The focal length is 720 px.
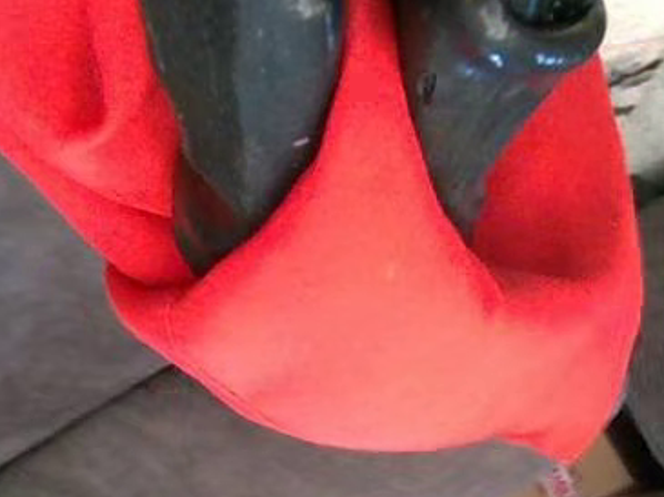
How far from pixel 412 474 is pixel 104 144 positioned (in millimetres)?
502

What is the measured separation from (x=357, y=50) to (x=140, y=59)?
0.94 inches

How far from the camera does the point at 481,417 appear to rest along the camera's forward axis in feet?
0.32

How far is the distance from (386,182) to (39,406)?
0.57 m

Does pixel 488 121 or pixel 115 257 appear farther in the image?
pixel 115 257

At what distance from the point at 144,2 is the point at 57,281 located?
1.399 feet

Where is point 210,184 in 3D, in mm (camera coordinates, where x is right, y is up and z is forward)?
(-12, 6, 69)

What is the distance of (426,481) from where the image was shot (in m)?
0.55

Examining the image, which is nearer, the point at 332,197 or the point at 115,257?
the point at 332,197

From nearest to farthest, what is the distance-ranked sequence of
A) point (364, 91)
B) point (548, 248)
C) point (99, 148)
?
point (364, 91), point (99, 148), point (548, 248)

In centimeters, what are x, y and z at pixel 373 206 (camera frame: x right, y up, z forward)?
(0.4, 0.4, 6.3)

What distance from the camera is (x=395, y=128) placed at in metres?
0.06

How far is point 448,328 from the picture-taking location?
0.251ft

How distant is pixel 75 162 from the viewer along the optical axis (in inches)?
3.27

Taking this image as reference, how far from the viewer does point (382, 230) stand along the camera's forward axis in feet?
0.21

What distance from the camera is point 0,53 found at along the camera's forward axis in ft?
0.27

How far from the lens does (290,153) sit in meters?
0.06

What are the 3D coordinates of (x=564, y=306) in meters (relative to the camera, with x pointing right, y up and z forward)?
(0.032, -0.008, 0.100)

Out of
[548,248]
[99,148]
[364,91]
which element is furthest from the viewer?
[548,248]

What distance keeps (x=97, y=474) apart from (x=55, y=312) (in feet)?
0.63

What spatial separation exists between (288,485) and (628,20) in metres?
0.81

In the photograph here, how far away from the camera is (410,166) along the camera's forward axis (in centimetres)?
6.3

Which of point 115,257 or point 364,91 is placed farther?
point 115,257
